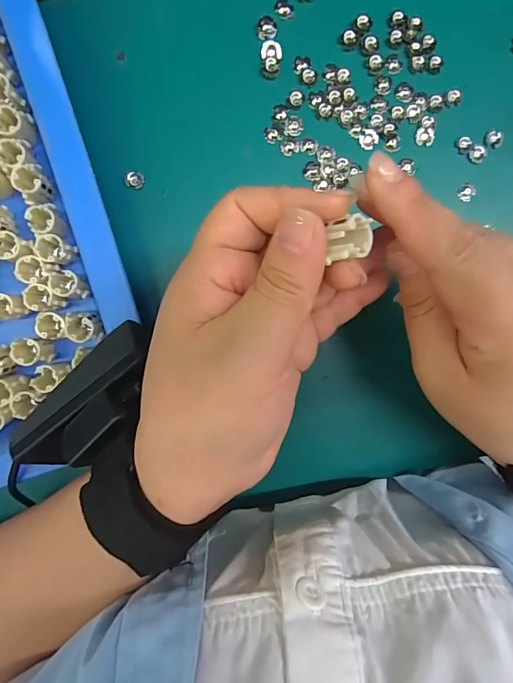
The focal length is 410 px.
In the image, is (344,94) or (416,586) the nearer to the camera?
(416,586)

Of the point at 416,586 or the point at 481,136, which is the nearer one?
the point at 416,586

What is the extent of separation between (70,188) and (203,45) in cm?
11.5

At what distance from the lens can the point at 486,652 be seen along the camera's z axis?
4.95 inches

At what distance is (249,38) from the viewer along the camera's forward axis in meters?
0.227

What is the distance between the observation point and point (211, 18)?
22.7 cm

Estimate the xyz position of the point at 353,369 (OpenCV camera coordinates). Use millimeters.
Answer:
(66, 19, 272)

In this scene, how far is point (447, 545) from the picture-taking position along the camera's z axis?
17.2cm

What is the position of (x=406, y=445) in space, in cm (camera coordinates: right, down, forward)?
(9.8, 6.8, 26.1)

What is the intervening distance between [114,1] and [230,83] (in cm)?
7.4

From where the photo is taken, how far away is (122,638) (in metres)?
0.142

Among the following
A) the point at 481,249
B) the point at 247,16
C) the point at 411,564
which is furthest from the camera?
the point at 247,16

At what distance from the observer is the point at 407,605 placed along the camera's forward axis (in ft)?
0.468

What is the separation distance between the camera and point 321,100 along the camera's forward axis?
23.2 cm

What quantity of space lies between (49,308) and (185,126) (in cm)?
12.8

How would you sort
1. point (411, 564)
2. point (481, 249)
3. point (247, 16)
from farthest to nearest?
point (247, 16) > point (411, 564) > point (481, 249)

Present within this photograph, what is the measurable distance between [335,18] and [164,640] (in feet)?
1.008

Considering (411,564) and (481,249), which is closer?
(481,249)

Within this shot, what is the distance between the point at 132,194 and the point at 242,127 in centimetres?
7.5

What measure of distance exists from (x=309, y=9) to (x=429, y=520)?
28.6 centimetres

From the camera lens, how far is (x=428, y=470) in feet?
0.838

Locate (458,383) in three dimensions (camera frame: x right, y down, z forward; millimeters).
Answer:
(79, 16, 156)

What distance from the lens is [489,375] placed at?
0.143 m
